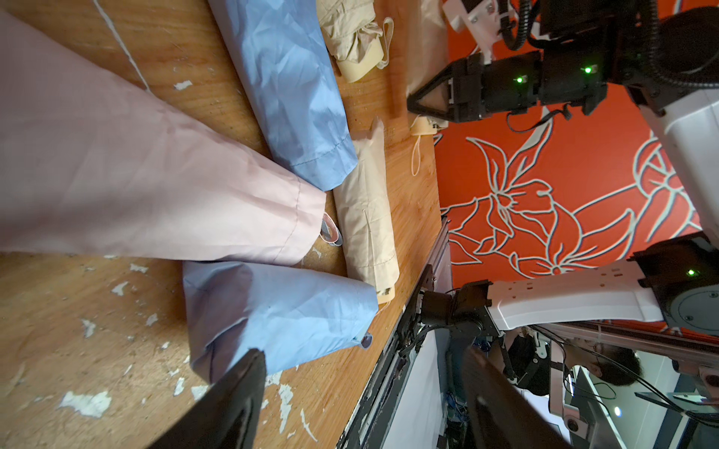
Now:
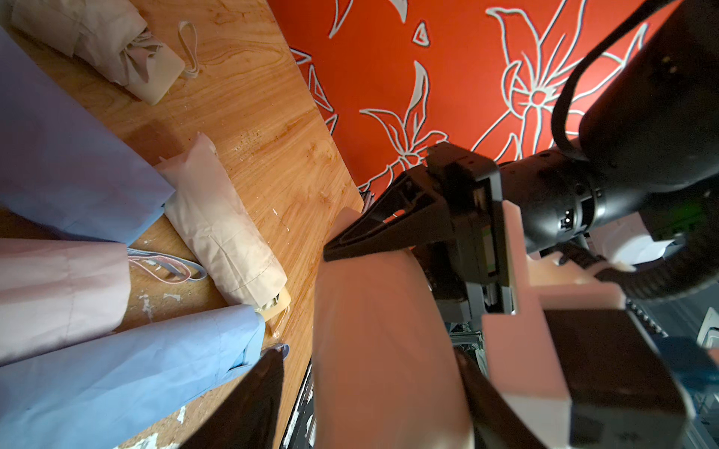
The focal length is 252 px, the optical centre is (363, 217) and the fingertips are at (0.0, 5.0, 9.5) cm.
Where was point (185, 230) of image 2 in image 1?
[347, 198]
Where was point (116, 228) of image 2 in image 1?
[327, 178]
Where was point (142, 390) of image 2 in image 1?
[317, 328]
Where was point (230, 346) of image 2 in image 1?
[361, 318]
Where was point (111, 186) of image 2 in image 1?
[334, 141]
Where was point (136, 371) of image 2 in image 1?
[317, 308]
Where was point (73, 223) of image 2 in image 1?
[303, 163]
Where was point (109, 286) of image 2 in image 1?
[311, 226]
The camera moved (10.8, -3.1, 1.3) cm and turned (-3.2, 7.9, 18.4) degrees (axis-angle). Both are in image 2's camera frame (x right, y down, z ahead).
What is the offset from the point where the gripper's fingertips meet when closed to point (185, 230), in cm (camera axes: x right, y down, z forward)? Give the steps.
Same point in image 1: (347, 198)
Lens distortion: small
Corrected for the turn = (347, 198) rotated by (3.2, -7.9, -18.4) degrees = (304, 195)
Disparity in x = 304 - 185 = 119 px
Pixels from centre = 304 - 363 = -59 px
Depth = (focal length * move right - pixels from centre * move ahead) / disparity = (252 * 10.8 - (-59) * 1.3) / 119 = (2721.6 - (-76.7)) / 119 = 2798.3 / 119 = 23.5 cm
Right of the camera = (x - centre x) * depth / focal length = (185 - 363) * 23.5 / 252 = -16.6 cm
Down from the camera = (y - centre y) * depth / focal length = (230 - 217) * 23.5 / 252 = 1.2 cm
Offset = (right, down, depth) - fingertips = (-16.6, 1.2, 23.5) - (0.0, 5.0, 9.5) = (-16.6, -3.8, 14.0) cm
Is that point where the fingertips would close? no
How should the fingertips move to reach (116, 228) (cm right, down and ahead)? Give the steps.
Same point in image 1: (327, 178)
Lens distortion: small
Corrected for the turn = (327, 178) rotated by (3.2, -7.9, -18.4) degrees = (277, 182)
Disparity in x = 277 - 116 = 161 px
Pixels from centre = 277 - 363 = -86 px
Depth = (focal length * move right - pixels from centre * move ahead) / disparity = (252 * 10.8 - (-86) * 1.3) / 161 = (2721.6 - (-111.8)) / 161 = 2833.4 / 161 = 17.6 cm
Right of the camera = (x - centre x) * depth / focal length = (116 - 363) * 17.6 / 252 = -17.3 cm
Down from the camera = (y - centre y) * depth / focal length = (228 - 217) * 17.6 / 252 = 0.8 cm
Offset = (right, down, depth) - fingertips = (-17.3, 0.8, 17.6) - (0.0, 5.0, 9.5) = (-17.3, -4.2, 8.1) cm
Is that point where the fingertips would close? no
